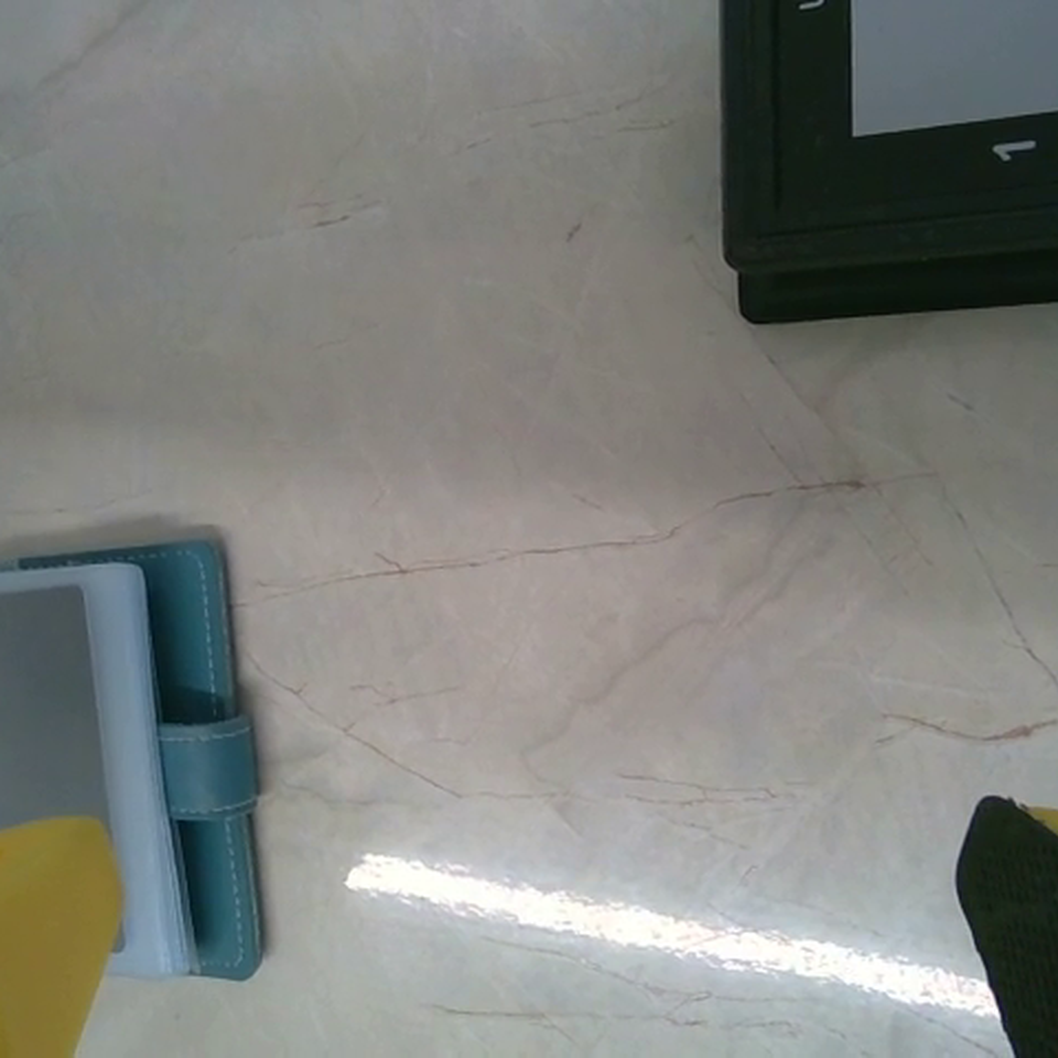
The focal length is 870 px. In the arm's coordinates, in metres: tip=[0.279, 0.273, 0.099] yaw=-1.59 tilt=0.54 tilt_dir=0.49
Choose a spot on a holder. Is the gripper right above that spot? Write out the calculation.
Holder: at (199, 750)
Where the gripper would land: (661, 707)
Gap right in the picture ≈ -0.103 m
Gap up in the picture ≈ -0.012 m
Picture right, in the arm's axes = (cos(yaw), sin(yaw)) = (cos(-1.59), sin(-1.59)) = (-0.019, -1.000)
Picture up, in the arm's axes = (-sin(yaw), cos(yaw)) = (1.000, -0.019)
Move = gap right * picture right + gap up * picture up = -0.103 * (-0.019, -1.000) + (-0.012) * (1.000, -0.019) = (-0.010, 0.103) m
Target = tip + move = (0.279, 0.273) + (-0.010, 0.103) = (0.269, 0.376) m
Distance to move = sqrt((-0.010)^2 + 0.103^2) = 0.103 m
Lined up (within 0.02 m)? 0.103 >= 0.02, so no
